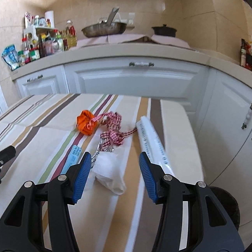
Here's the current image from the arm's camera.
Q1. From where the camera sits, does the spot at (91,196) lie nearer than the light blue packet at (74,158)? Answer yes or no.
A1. yes

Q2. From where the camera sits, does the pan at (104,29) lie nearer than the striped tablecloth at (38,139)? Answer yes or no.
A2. no

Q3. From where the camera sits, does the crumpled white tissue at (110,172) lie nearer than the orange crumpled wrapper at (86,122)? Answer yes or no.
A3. yes

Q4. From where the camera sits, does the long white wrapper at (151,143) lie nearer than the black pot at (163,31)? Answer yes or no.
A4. yes

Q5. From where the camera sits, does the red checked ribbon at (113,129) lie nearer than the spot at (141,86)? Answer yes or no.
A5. yes

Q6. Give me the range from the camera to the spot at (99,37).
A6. ~57.0 cm

